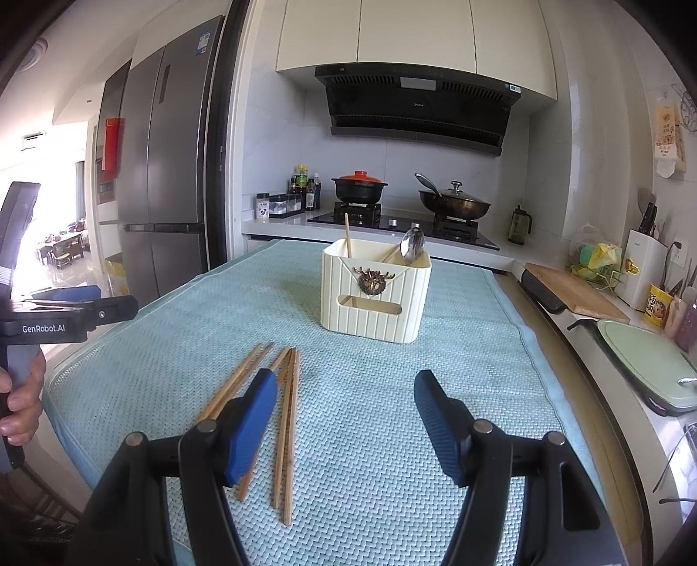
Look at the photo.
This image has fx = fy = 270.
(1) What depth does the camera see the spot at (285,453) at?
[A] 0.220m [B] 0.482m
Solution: A
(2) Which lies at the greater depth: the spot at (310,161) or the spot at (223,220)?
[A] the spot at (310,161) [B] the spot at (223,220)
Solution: A
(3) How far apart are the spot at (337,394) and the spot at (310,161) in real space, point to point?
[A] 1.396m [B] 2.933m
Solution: A
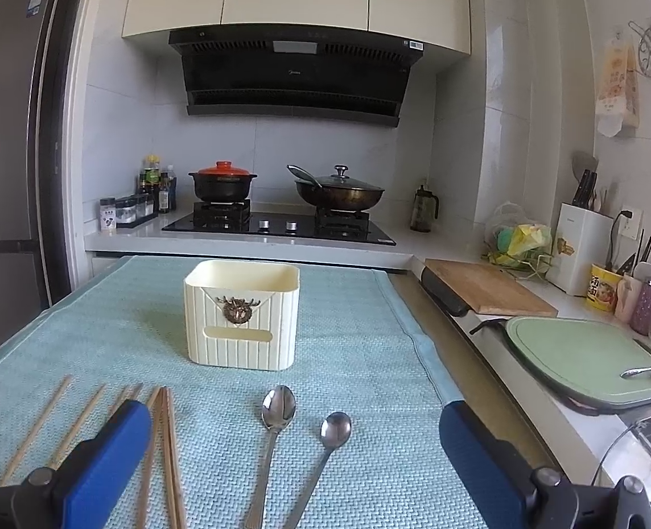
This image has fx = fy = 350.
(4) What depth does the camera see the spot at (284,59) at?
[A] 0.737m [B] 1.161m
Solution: B
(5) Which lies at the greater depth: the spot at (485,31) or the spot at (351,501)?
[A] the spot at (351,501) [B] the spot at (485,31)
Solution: B
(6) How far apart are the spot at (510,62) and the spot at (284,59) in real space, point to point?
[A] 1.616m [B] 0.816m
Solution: B
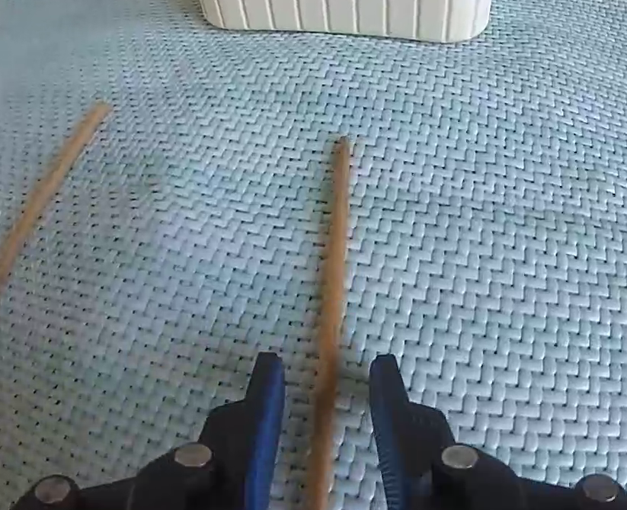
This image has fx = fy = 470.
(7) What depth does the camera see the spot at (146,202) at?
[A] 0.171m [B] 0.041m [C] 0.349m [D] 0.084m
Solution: A
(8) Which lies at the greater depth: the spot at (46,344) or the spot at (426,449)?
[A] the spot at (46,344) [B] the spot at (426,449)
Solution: A
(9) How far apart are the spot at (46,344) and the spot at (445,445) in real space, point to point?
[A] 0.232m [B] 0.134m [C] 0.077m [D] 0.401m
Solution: B
